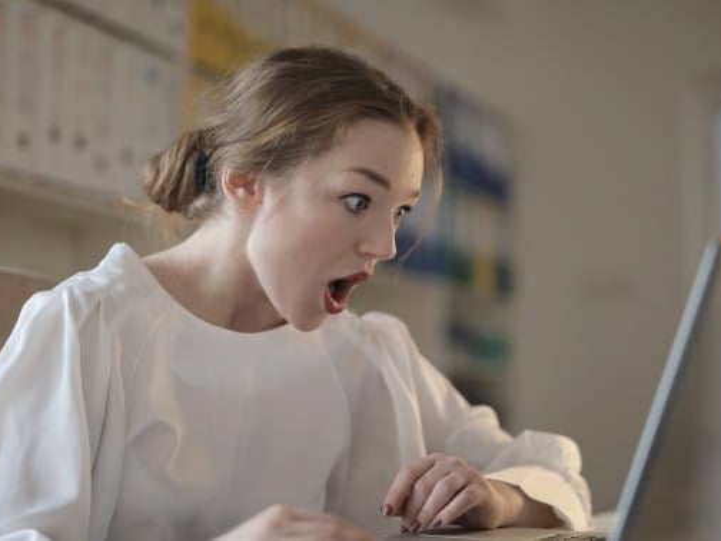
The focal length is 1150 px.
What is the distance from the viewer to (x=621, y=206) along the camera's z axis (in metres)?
5.24

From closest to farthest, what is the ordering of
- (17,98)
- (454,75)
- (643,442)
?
(643,442)
(17,98)
(454,75)

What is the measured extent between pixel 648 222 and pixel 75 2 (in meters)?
3.19

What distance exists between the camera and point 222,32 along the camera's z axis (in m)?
3.24

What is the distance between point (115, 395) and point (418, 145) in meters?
0.43

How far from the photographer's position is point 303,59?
130cm

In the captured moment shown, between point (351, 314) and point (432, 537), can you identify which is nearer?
point (432, 537)

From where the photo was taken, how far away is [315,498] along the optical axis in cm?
136

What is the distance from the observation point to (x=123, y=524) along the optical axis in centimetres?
117

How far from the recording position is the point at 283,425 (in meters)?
1.32

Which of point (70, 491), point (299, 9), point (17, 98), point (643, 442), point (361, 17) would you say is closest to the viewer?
point (643, 442)

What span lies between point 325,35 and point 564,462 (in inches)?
99.8

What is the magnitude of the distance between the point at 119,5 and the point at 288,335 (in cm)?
171

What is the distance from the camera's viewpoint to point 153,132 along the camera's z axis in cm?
296

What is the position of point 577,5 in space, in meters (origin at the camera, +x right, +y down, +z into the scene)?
(1.02, -1.25, 5.41)

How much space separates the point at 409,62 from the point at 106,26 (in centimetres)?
160

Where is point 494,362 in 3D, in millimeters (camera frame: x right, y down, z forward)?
(579, 400, 4979)

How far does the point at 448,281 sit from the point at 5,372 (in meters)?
3.42

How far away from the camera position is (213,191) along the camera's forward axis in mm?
1344

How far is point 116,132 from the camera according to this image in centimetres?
284

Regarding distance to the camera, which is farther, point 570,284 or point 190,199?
point 570,284

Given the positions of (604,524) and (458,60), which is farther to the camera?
(458,60)

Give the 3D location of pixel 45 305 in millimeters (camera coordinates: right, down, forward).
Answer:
(-302, 34, 1117)
